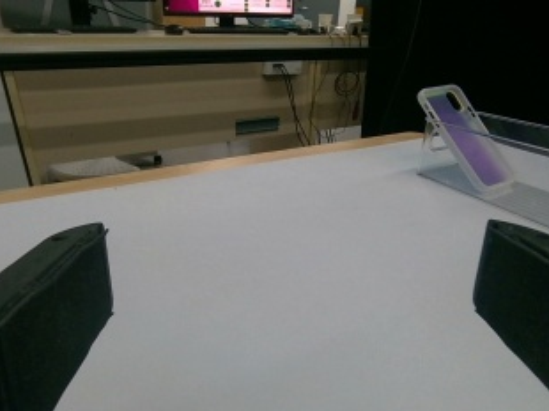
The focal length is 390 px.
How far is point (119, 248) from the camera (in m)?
0.327
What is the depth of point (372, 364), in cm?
21.9
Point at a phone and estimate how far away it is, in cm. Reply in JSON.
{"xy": [443, 101], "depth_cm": 48.3}
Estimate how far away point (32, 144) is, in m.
1.308
